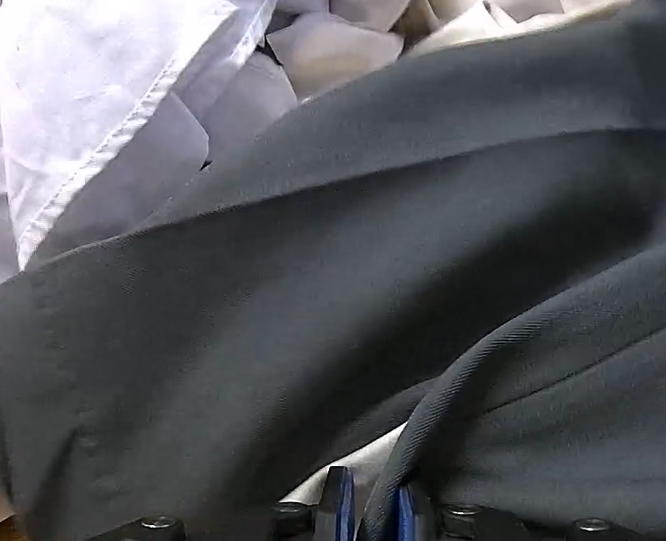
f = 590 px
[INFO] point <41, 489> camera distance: 15.3 centimeters.
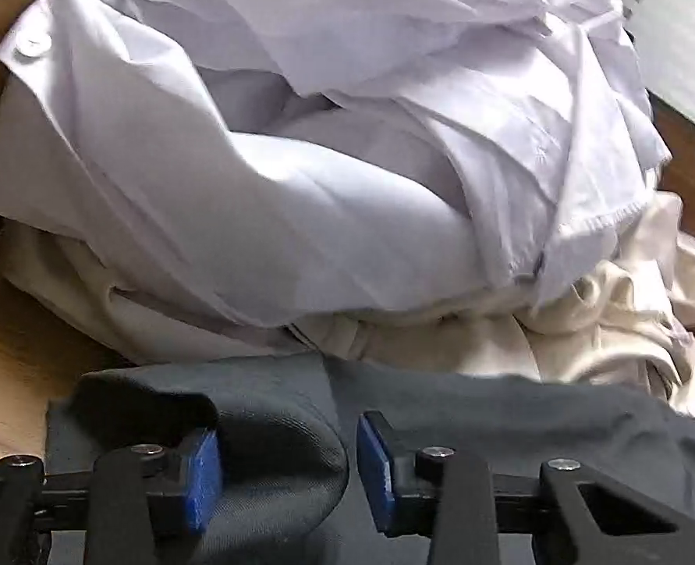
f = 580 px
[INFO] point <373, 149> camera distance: 21.1 centimeters.
